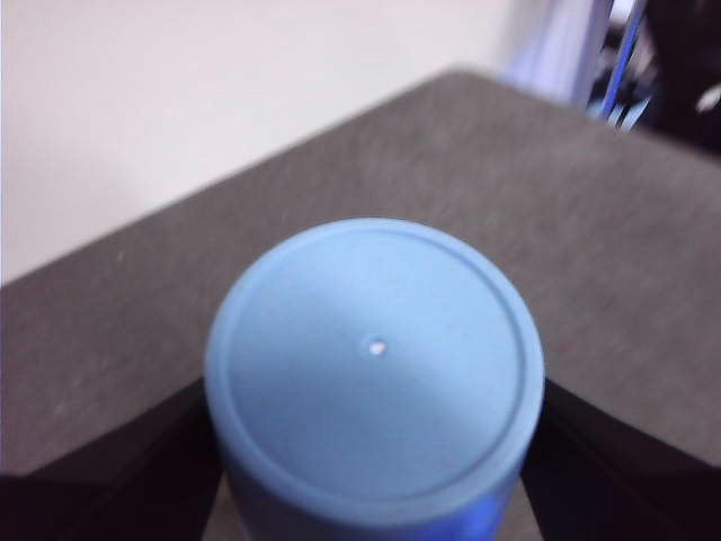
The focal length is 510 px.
The point at 441,512 appears at a camera distance of 74 millimeters.
Depth-wise, the point at 683,238 exceeds the point at 436,232 by 551 millimeters.
The table at 586,225 appears at a camera distance of 678 millimeters.
The depth of the point at 285,169 is 789 millimeters.
